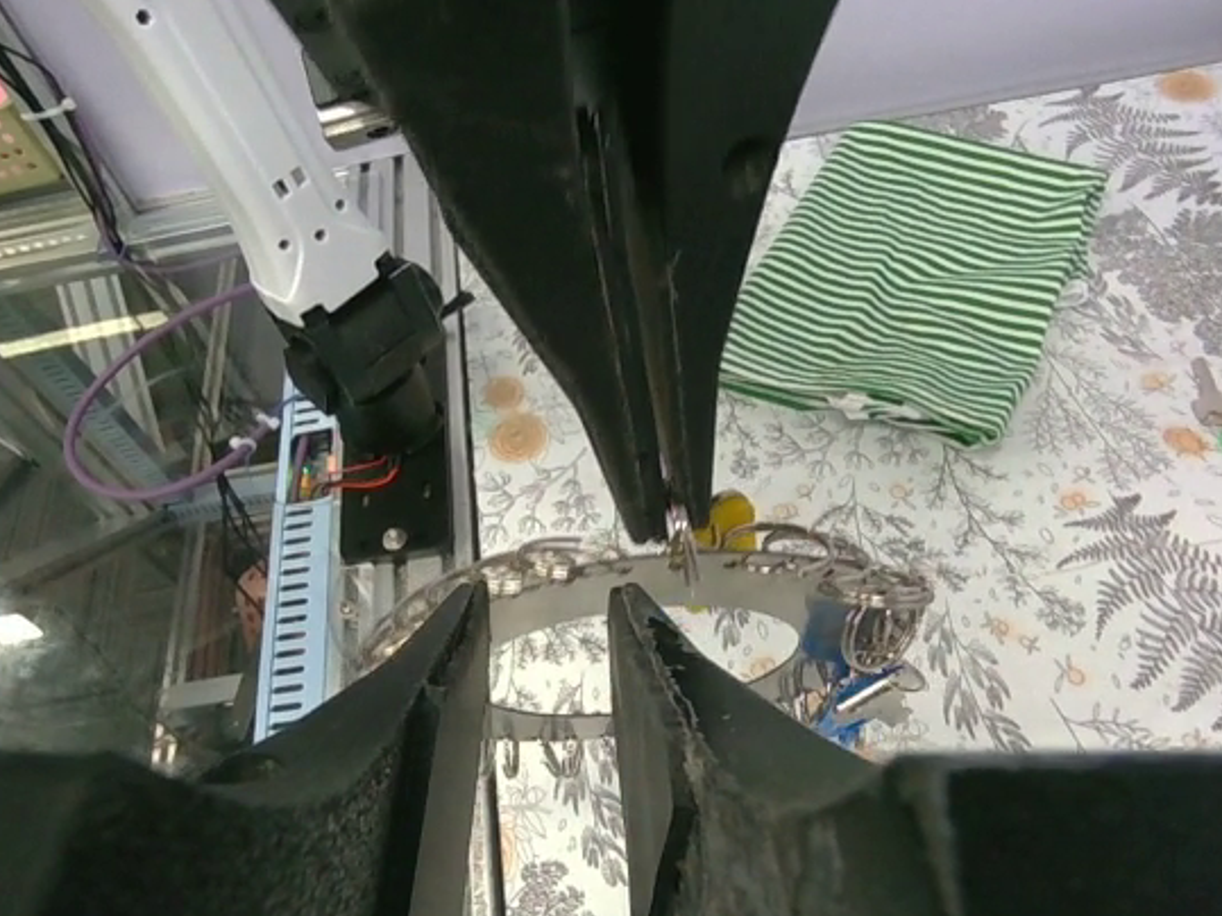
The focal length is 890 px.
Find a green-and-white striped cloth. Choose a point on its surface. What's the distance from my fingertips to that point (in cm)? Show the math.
Where the fingertips would meet: at (550, 599), depth ~ 14.9 cm
Green-and-white striped cloth: at (901, 298), depth ~ 58.9 cm
Ahead = object depth - fingertip depth = 58.9 - 14.9 = 44.0 cm
Right of the fingertips ~ 23.2 cm
Down from the fingertips ~ -14.5 cm
Straight-line distance = sqrt(ahead**2 + right**2 + down**2) = sqrt(44.0**2 + 23.2**2 + (-14.5)**2) = 51.8 cm
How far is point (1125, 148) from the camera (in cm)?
65.4
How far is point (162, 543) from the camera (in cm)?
57.9
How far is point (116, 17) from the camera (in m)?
0.344
